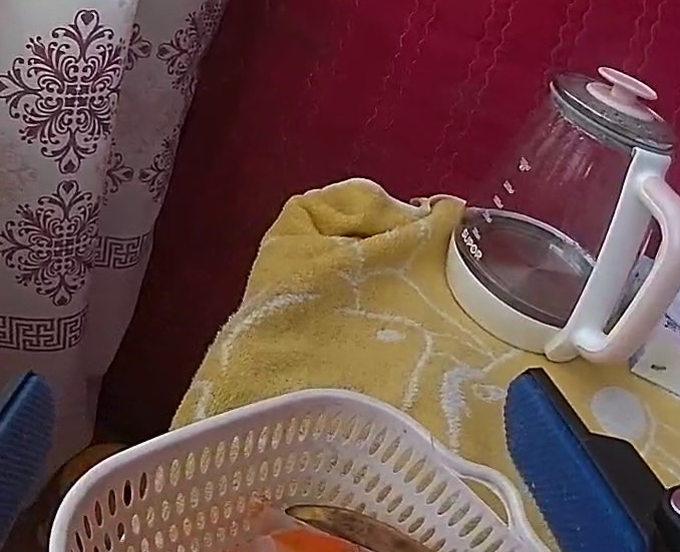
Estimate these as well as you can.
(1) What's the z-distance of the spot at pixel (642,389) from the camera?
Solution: 0.469 m
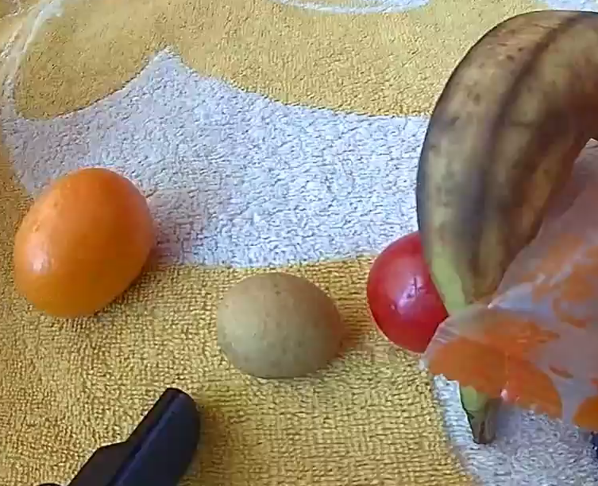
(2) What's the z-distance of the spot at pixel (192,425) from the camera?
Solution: 0.108 m
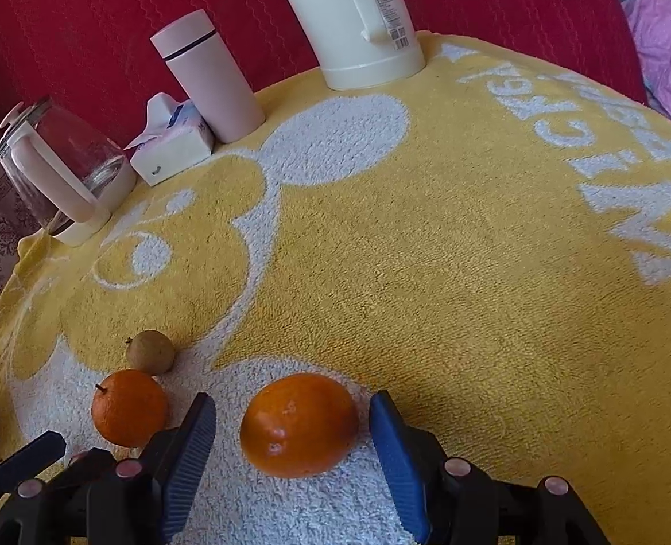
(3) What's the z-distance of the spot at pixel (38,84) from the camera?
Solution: 0.555 m
